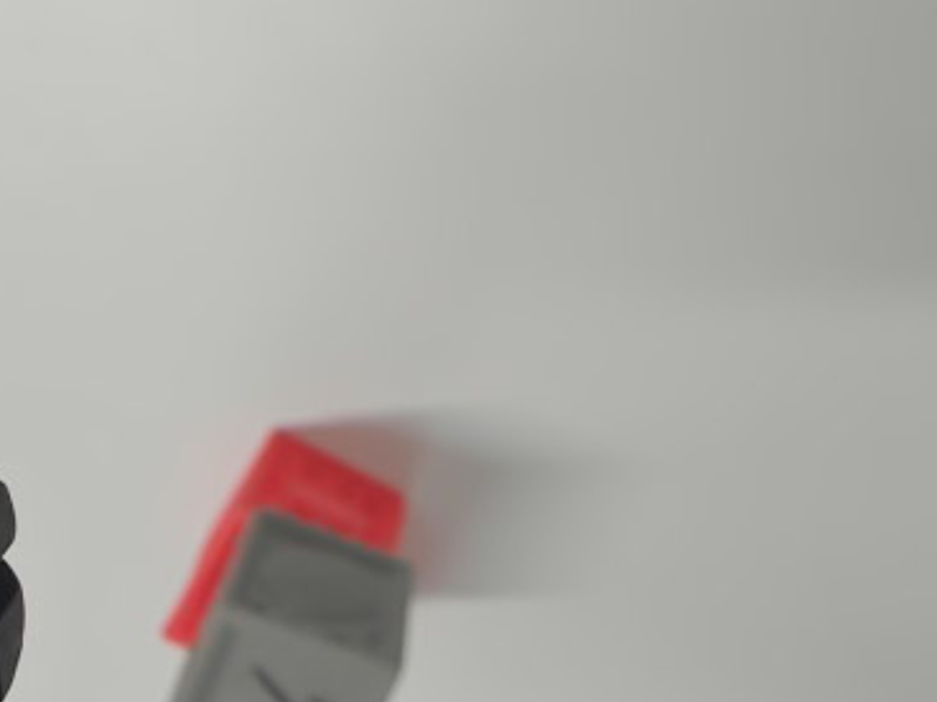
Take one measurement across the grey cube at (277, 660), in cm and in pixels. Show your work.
Physical size ≈ 5.3 cm
Opposite edges: (202, 631), (382, 701)
Size in the image = √((382 − 202)² + (701 − 631)²) = 193 px
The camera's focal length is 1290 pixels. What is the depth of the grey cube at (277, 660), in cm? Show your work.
Depth = focal length × physical size ÷ size in the image = 1290 × 5.3 ÷ 193 = 35.4 cm
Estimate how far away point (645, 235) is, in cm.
43.2
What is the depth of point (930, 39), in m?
0.412
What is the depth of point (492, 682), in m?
0.482
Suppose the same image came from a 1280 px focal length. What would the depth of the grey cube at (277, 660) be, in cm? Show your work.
Depth = focal length × physical size ÷ size in the image = 1280 × 5.3 ÷ 193 = 35.2 cm
